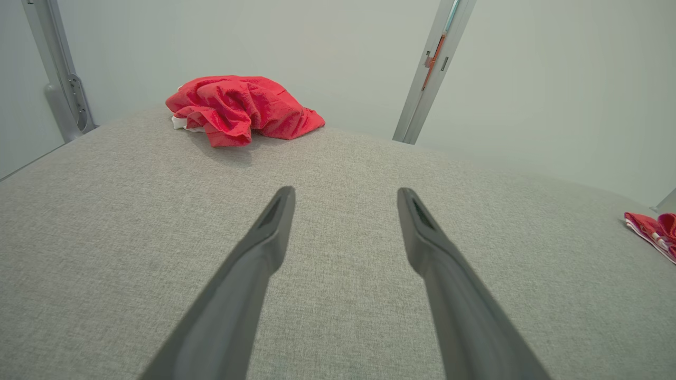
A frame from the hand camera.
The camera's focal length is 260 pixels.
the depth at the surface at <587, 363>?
Roughly 7.7 inches
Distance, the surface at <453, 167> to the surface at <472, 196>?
Roughly 3.3 inches
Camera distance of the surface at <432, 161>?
Roughly 16.8 inches
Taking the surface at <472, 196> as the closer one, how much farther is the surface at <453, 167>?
Roughly 2.8 inches
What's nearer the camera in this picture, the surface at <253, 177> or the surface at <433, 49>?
The surface at <253, 177>
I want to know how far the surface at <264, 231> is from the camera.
Roughly 3.1 inches
